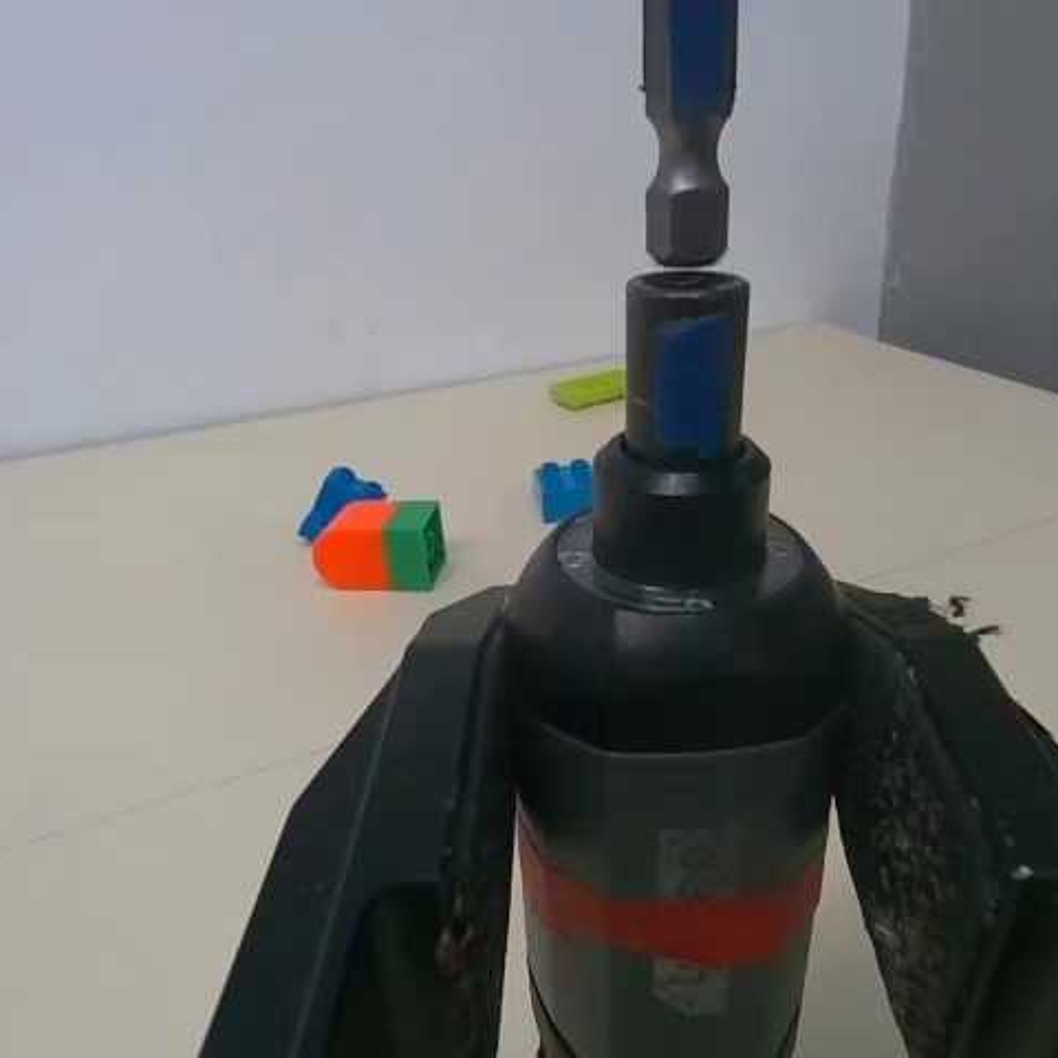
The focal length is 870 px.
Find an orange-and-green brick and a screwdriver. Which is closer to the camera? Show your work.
Orange-and-green brick: pixel (375, 545), depth ~ 36.9 cm
Screwdriver: pixel (675, 660), depth ~ 7.3 cm
Depths: 7.3 < 36.9
Closer: screwdriver
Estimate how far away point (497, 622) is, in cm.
8.3
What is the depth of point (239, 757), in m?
0.284
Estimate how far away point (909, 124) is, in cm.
72.9
